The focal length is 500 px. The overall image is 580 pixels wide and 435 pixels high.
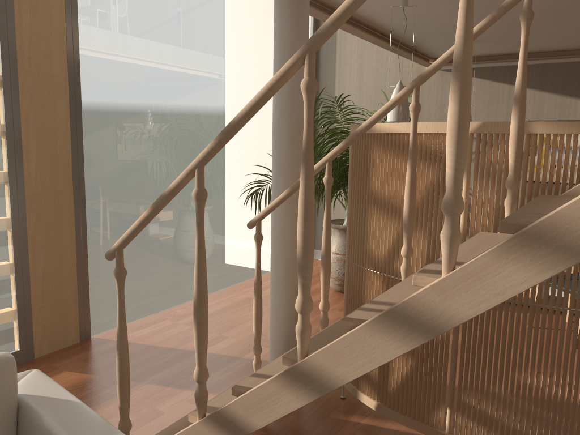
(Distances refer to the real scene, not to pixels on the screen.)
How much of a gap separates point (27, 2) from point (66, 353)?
240 centimetres

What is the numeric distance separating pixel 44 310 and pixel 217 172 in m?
2.09

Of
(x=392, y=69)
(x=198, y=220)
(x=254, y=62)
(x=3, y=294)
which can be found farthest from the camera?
(x=392, y=69)

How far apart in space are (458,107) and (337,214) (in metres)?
5.32

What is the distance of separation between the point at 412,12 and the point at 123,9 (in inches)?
86.3

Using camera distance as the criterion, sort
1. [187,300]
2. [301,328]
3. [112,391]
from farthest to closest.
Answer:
[187,300] > [112,391] > [301,328]

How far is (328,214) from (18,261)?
2.21m

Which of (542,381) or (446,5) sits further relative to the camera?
(446,5)

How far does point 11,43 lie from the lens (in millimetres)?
3180

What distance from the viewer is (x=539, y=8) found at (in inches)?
136

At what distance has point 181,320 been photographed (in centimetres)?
433

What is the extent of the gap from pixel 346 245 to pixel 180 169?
2.20m

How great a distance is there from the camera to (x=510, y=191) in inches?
79.8

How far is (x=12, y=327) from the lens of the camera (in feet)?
11.1

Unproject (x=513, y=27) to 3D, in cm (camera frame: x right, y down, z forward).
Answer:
(178, -152, 401)

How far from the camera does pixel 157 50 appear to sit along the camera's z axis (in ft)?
13.8

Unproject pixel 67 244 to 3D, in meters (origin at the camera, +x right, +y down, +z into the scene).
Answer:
(-1.62, 0.20, 3.65)

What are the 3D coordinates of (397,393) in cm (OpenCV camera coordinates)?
(56, 92, 262)

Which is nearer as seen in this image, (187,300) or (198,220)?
(198,220)

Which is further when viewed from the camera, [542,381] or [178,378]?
[178,378]

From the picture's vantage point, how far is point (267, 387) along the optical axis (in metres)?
1.60

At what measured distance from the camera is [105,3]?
3.75 m

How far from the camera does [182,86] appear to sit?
4.49 metres
